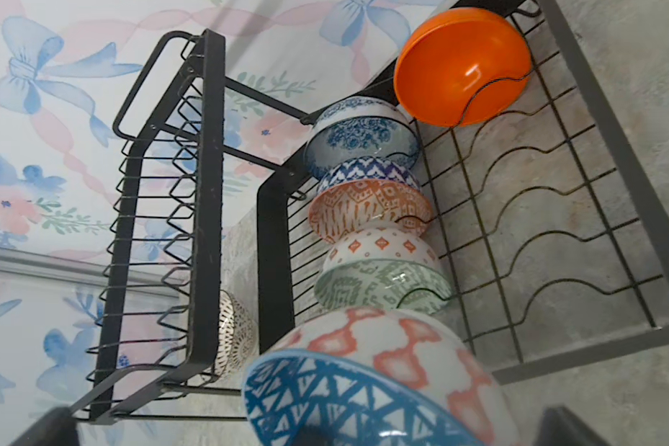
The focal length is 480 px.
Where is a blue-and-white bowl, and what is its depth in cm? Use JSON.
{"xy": [361, 127], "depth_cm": 47.4}
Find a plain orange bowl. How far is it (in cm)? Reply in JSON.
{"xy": [462, 70], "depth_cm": 43.6}
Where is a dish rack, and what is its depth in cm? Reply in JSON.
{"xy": [554, 238], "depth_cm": 36.5}
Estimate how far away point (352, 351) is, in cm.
15.9
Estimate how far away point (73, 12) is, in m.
0.534
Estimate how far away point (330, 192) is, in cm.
43.5
